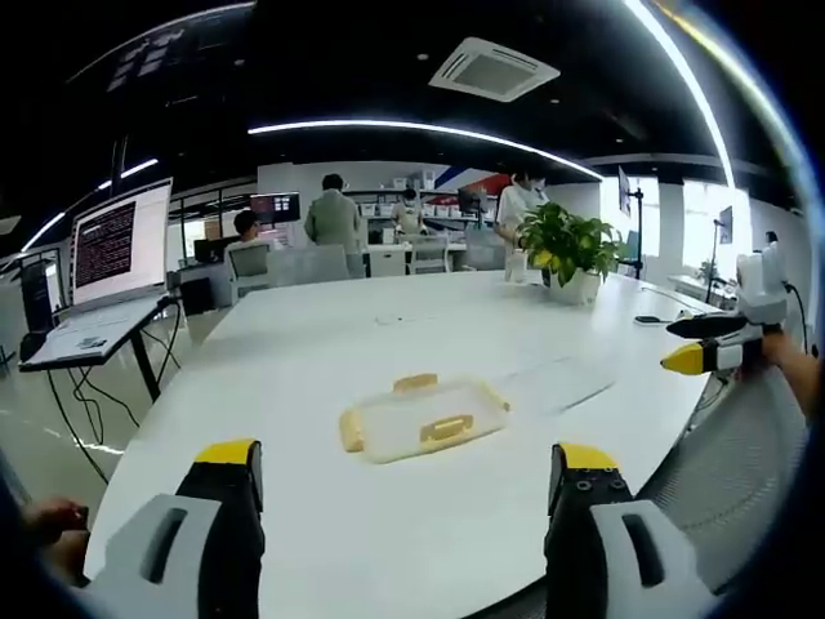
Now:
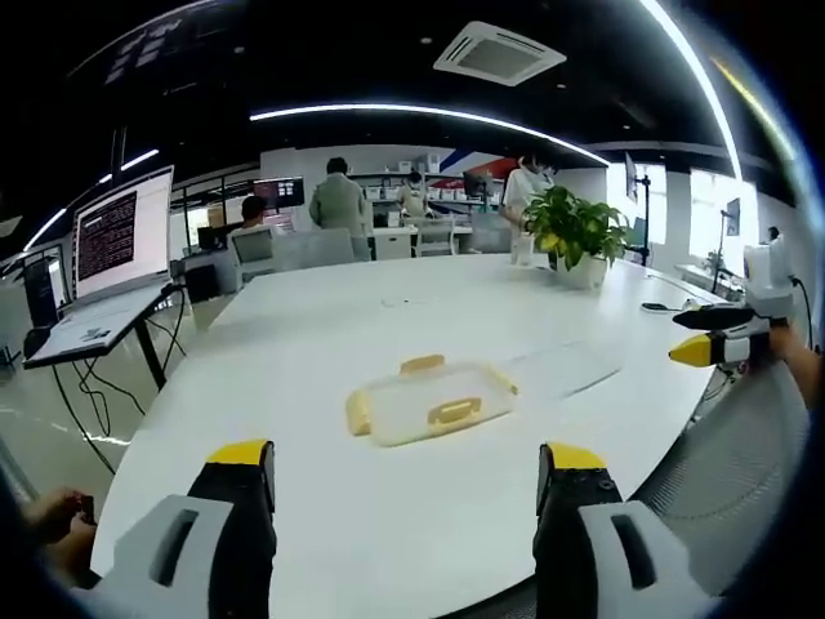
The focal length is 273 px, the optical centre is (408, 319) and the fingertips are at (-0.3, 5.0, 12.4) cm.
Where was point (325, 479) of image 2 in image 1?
[318, 493]
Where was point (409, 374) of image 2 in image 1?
[402, 392]
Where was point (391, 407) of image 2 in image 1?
[384, 424]
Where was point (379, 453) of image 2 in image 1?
[372, 469]
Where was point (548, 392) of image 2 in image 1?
[541, 408]
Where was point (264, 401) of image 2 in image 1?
[258, 415]
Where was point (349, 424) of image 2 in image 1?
[343, 441]
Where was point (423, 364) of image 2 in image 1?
[416, 382]
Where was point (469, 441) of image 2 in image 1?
[463, 457]
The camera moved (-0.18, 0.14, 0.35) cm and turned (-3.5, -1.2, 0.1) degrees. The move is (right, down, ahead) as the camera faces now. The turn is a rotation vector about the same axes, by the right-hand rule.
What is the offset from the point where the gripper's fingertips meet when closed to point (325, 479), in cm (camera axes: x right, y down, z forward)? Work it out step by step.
In image 1: (318, 493)
Lens distortion: too large to triangulate
Estimated depth ≈ 20.8 cm
Right of the camera ≈ -7.5 cm
Down from the camera ≈ 14.4 cm
Offset = (right, down, depth) − fingertips = (-7.5, 14.4, 20.8) − (-0.3, 5.0, 12.4) = (-7.2, 9.4, 8.4) cm
Between the fingers? no
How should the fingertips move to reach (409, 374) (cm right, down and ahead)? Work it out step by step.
In image 1: (402, 392)
Lens distortion: small
Corrected for the turn = (402, 392) rotated by (3.5, 1.2, -0.1) degrees = (408, 374)
Disparity in x = 408 − 409 = -1 px, too small to triangulate
Estimated depth ≈ 35.3 cm
Right of the camera ≈ 0.0 cm
Down from the camera ≈ 7.2 cm
Offset = (right, down, depth) − fingertips = (0.0, 7.2, 35.3) − (-0.3, 5.0, 12.4) = (0.3, 2.2, 22.9) cm
Between the fingers? no
